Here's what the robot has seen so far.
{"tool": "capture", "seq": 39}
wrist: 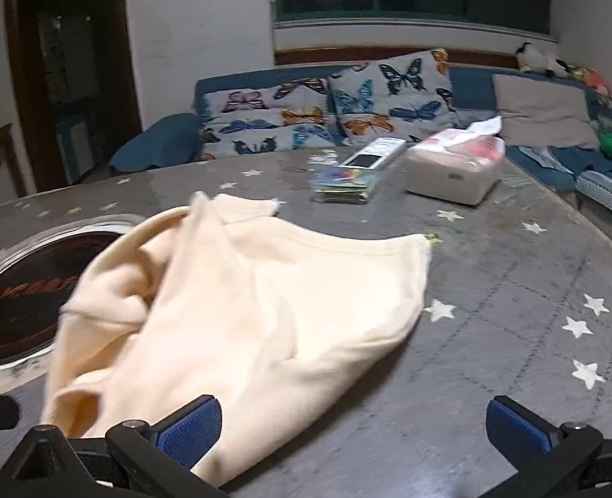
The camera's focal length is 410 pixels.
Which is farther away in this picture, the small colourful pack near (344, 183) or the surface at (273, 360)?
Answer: The small colourful pack near (344, 183) is more distant.
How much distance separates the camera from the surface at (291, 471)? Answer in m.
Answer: Its depth is about 0.178 m.
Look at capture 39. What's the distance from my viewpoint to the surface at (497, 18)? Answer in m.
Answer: Looks like 2.524 m.
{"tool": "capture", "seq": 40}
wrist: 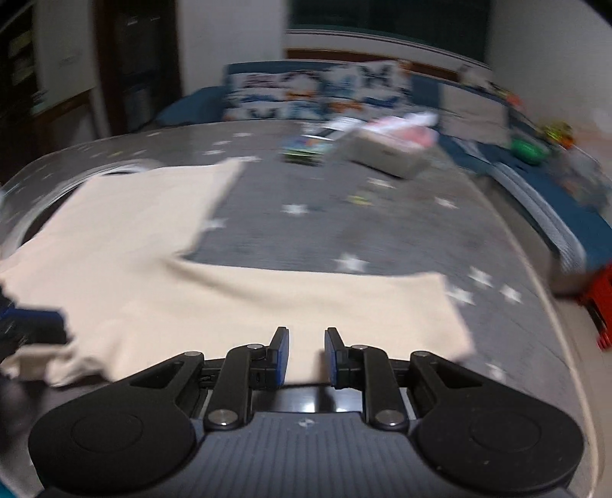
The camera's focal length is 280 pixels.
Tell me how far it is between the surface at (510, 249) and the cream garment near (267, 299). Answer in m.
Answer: I get 0.277 m.
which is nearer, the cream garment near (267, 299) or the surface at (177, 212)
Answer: Going with the cream garment near (267, 299).
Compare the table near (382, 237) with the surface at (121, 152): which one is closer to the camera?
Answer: That's the table near (382, 237).
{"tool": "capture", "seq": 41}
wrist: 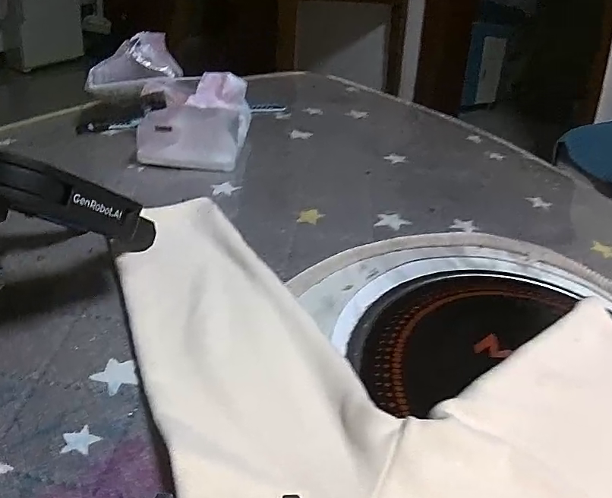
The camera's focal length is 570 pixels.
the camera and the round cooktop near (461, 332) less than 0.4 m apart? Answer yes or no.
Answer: yes
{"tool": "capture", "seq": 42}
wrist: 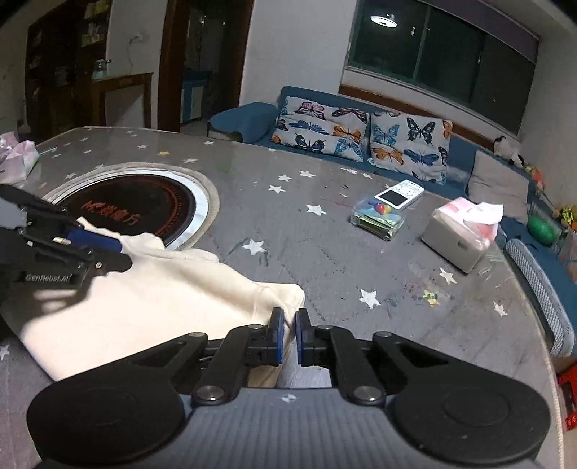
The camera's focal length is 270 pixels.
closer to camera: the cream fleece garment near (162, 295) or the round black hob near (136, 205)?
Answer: Should be the cream fleece garment.
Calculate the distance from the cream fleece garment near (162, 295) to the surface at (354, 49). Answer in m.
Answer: Roughly 2.869 m.
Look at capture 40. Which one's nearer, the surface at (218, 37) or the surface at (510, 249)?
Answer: The surface at (510, 249) is closer.
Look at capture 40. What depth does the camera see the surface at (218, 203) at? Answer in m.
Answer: Around 0.311 m.
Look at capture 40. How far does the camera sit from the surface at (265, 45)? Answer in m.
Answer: Looks like 1.623 m.
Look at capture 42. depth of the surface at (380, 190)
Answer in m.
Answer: I'd estimate 0.465 m.
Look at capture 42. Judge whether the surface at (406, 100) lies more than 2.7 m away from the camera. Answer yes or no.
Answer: no
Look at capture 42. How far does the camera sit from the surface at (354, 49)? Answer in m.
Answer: 2.064 m from the camera.
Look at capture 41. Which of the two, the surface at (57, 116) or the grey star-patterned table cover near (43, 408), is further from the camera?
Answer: The surface at (57, 116) is further away.
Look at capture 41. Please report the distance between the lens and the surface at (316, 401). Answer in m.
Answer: Approximately 0.246 m.
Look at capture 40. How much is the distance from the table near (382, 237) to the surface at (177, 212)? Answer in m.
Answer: roughly 0.220 m
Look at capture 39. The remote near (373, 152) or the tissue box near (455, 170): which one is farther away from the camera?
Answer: That would be the remote.
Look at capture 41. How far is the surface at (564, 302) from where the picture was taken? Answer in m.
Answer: Roughly 0.367 m.
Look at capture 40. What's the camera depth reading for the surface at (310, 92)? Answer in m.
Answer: About 1.651 m.
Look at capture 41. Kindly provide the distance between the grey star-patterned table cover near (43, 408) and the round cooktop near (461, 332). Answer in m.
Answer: The distance is about 0.232 m.
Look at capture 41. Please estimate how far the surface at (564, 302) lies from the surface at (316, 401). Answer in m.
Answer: 0.218 m
